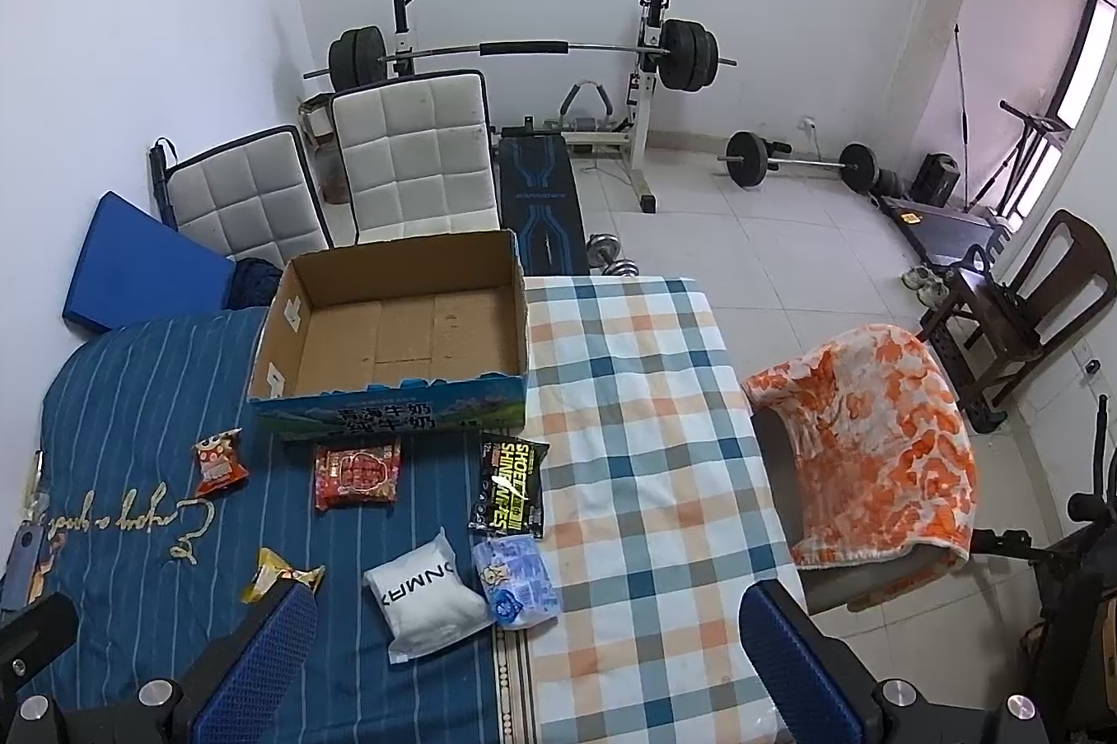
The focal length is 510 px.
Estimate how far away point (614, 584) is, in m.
0.54
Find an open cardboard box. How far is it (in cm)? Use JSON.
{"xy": [400, 327], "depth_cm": 70.8}
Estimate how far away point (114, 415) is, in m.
0.62
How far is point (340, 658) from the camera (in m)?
0.49
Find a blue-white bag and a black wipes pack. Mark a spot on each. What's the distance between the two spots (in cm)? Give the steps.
Blue-white bag: pixel (516, 580), depth ~ 48.8 cm
Black wipes pack: pixel (509, 485), depth ~ 57.6 cm
Gap in the image plane ~ 8.7 cm
Depth gap = 57.6 - 48.8 = 8.8 cm
Distance = sqrt(gap in the image plane**2 + depth gap**2) = sqrt(8.7**2 + 8.8**2) = 12.4 cm
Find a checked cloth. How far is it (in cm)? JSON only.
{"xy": [639, 455], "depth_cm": 60.6}
